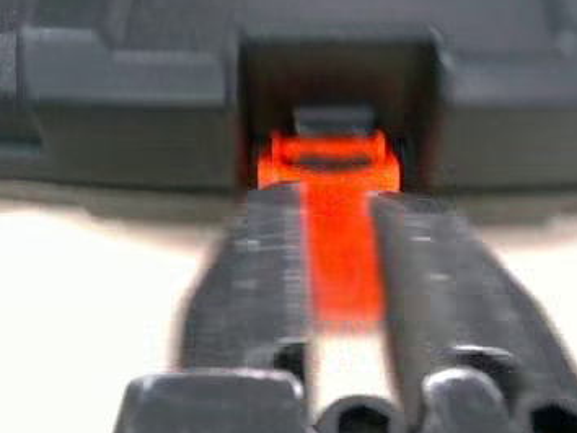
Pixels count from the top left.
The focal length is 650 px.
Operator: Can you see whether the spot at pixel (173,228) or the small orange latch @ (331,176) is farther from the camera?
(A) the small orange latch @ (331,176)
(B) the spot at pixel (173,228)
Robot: B
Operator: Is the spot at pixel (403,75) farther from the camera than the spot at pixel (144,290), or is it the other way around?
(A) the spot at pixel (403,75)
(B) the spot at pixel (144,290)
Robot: B
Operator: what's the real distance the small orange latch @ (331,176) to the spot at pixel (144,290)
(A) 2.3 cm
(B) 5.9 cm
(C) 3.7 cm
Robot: B
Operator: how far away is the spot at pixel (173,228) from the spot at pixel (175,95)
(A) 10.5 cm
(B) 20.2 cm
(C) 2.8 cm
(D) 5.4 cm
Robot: D
